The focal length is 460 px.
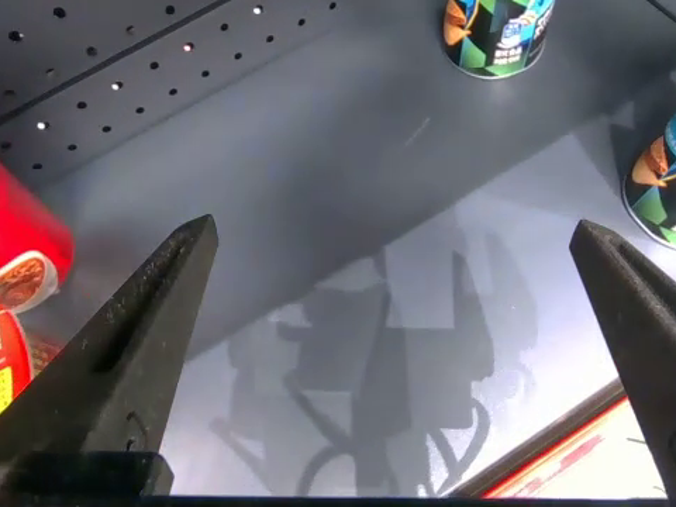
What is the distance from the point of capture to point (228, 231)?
0.27 m

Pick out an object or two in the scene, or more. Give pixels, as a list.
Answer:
- red strip [569,451]

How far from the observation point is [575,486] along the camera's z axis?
20.3 centimetres

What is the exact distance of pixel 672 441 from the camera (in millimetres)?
83

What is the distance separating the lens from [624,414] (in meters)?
0.21

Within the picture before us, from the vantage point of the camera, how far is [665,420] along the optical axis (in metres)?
0.09

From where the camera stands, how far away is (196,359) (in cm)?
24.5

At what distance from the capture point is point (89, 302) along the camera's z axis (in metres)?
0.27
